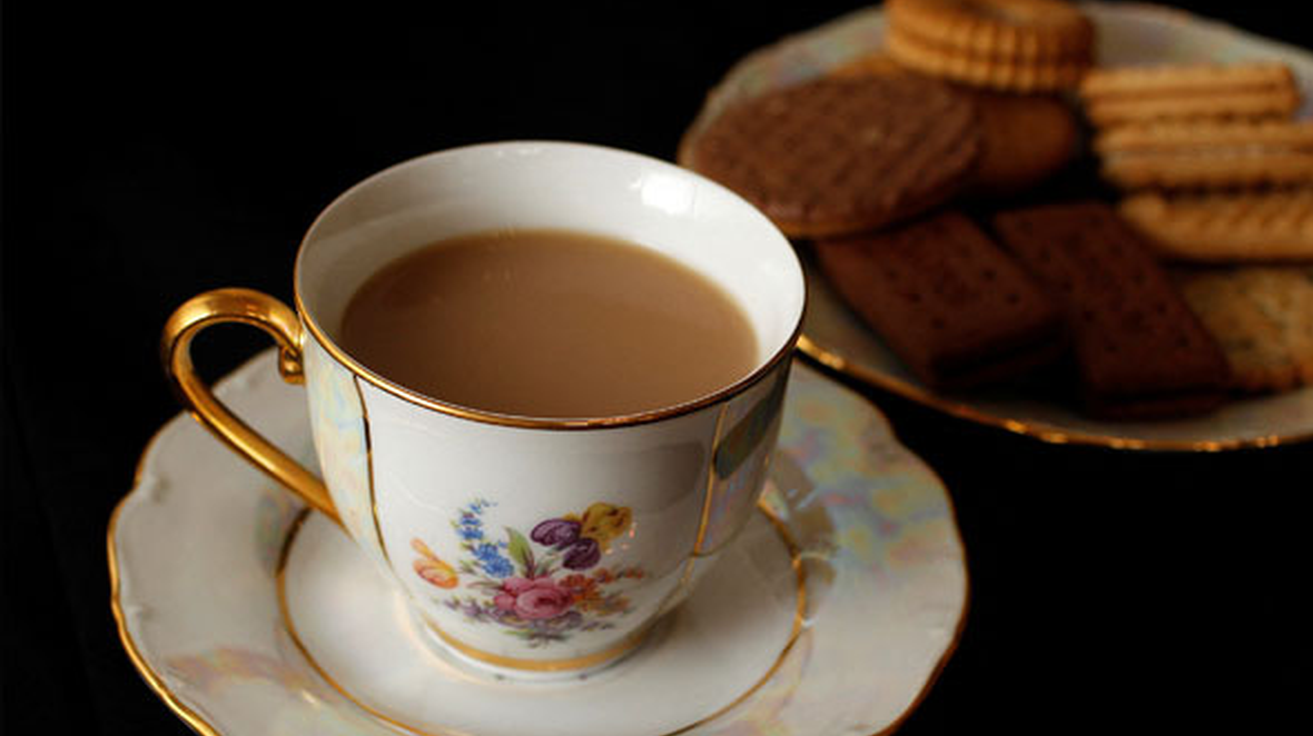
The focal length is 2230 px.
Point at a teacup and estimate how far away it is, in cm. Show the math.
Position in the image: (519, 481)
Endpoints: (181, 307), (759, 485)
Apparent size = √((759 − 181)² + (485 − 307)²) = 605 px
Real size ≈ 9.9 cm
Depth = focal length × real size / apparent size = 2230 × 9.9 / 605 = 36.5 cm
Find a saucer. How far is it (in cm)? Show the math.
Position in the image: (490, 730)
Endpoints: (123, 637), (958, 630)
Apparent size = √((958 − 123)² + (637 − 630)²) = 835 px
Real size ≈ 14.1 cm
Depth = focal length × real size / apparent size = 2230 × 14.1 / 835 = 37.7 cm
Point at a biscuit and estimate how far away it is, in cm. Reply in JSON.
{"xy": [1274, 225], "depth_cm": 51.3}
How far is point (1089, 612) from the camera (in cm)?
42.3
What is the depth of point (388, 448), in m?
0.353
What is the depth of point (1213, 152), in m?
0.531
